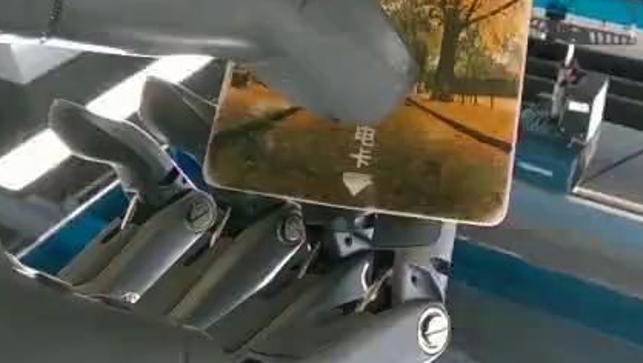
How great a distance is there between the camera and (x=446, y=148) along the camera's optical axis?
0.119m

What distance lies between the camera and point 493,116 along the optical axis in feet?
0.389

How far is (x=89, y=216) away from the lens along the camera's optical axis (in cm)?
264.7

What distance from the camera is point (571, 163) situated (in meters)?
2.333

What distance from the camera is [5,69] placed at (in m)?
3.834

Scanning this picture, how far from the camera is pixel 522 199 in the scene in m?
2.667

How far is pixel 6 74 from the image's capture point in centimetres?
385.1

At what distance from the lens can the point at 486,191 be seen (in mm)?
118

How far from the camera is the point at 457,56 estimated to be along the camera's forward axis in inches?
4.72

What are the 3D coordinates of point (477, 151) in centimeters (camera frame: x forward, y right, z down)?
(11.9, 2.8, -0.5)
